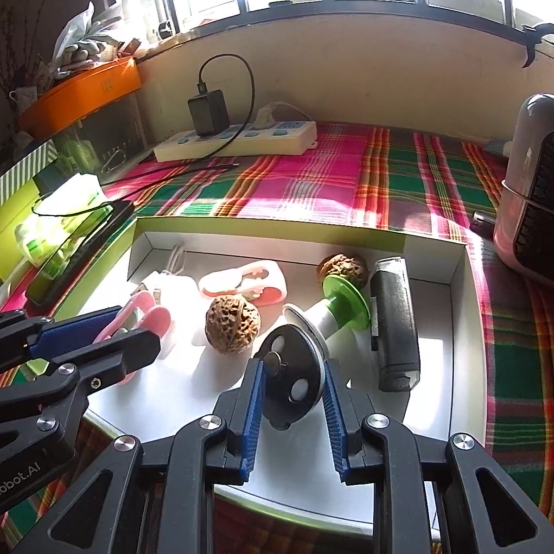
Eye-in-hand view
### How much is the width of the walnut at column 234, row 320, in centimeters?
2.8cm

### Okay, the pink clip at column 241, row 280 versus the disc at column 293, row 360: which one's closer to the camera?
the disc

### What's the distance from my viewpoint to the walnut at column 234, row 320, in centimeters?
13.9cm

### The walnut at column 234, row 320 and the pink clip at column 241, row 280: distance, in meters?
0.029m

